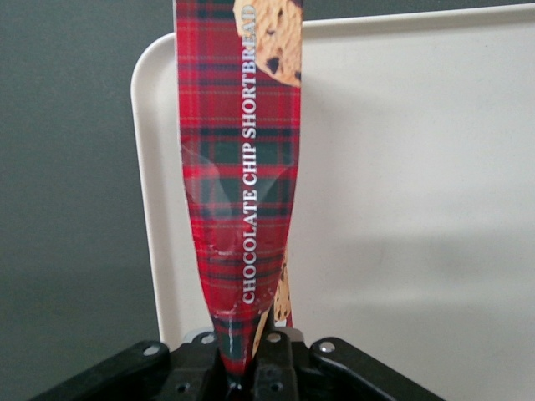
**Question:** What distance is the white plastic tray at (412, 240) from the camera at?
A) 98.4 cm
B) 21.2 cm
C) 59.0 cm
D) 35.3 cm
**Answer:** B

